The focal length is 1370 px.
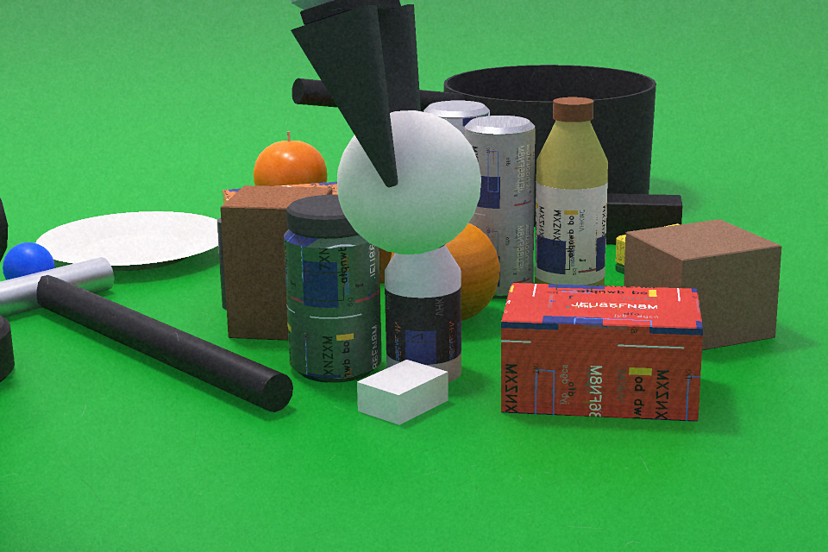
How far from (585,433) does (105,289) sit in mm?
442

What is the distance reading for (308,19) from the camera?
567mm

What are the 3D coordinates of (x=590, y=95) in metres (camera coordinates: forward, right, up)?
(1.386, 0.178, 0.183)

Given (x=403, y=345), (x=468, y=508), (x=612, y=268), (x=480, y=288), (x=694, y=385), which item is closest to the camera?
(x=468, y=508)

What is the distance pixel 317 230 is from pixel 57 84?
49.09 inches

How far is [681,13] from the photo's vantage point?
2.64 meters

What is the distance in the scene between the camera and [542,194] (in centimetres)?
102.9

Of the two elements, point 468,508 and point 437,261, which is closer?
point 468,508

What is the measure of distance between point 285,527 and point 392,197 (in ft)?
0.68

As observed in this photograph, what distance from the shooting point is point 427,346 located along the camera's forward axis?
34.81 inches

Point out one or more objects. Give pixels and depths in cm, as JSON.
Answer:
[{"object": "box", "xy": [601, 351], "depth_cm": 82.8}]

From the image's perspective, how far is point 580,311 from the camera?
2.768 ft

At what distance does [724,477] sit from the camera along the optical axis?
2.499ft

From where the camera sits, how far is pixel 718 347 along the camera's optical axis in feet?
3.11

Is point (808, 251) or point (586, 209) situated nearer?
point (586, 209)

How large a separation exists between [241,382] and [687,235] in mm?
336

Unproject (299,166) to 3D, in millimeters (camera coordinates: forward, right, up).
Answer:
(1277, -106, 102)

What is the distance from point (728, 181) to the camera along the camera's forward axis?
1.39 meters
